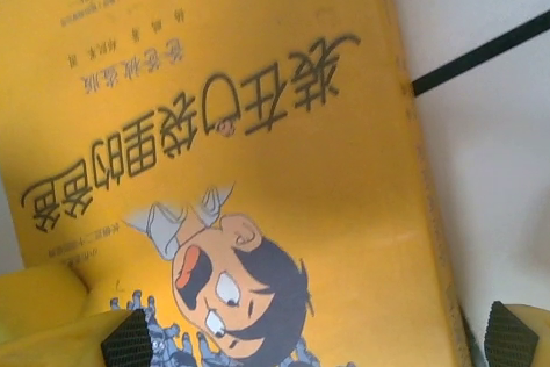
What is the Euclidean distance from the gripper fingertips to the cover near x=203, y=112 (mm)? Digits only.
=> 66
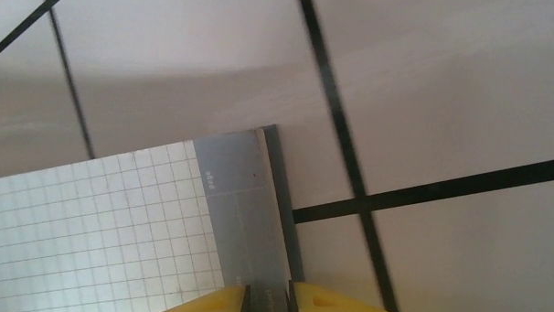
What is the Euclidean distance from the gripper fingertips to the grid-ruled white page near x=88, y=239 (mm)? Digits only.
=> 70
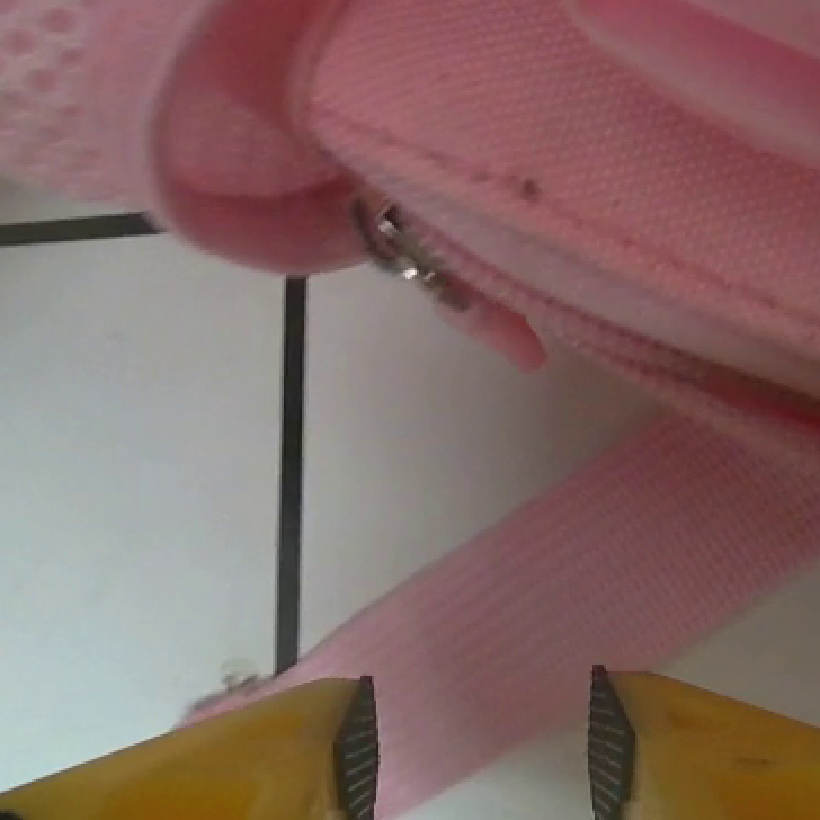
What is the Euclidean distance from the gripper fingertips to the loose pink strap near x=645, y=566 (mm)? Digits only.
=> 32
